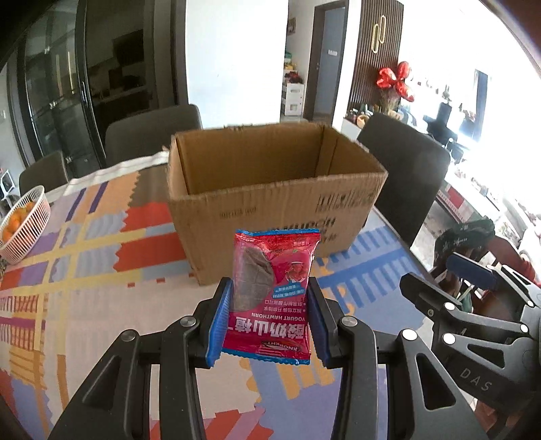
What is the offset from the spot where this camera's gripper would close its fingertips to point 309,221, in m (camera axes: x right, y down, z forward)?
(0.044, -0.044, 0.088)

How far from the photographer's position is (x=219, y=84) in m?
1.004

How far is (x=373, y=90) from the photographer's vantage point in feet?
6.164

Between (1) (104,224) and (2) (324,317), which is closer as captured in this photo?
(2) (324,317)

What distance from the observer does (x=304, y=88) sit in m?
2.834

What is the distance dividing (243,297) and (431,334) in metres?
0.300

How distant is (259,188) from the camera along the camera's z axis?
165 millimetres

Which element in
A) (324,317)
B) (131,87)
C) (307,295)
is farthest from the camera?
(131,87)

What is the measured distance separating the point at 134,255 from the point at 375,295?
0.375 metres

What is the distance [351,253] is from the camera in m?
0.311

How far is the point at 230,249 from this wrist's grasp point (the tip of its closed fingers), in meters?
0.094

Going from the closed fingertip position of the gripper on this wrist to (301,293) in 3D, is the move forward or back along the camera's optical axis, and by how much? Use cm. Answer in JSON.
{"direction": "back", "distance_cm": 2.3}

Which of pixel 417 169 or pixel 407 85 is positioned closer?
pixel 417 169

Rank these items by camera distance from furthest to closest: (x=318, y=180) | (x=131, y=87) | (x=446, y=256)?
(x=131, y=87) → (x=446, y=256) → (x=318, y=180)

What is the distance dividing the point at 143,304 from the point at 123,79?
12.059 feet

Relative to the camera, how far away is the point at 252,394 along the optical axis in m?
0.172

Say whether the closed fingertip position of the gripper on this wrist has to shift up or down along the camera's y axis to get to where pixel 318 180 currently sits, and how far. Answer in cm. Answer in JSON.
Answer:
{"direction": "up", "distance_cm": 7.8}

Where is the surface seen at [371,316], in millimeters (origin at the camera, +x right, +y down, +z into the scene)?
(139, 116, 238)

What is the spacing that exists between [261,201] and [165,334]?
13.2cm

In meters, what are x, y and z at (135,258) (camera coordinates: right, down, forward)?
(-0.212, 0.045, 0.281)

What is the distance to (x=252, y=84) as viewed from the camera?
105.6 cm

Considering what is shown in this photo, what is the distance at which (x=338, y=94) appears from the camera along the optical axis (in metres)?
2.111

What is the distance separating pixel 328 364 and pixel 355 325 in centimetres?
1.9

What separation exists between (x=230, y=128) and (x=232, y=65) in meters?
1.086

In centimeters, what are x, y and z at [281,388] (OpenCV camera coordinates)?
(1.5, 17.1, 17.8)

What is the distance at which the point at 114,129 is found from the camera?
517mm

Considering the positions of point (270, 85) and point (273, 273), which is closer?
point (273, 273)
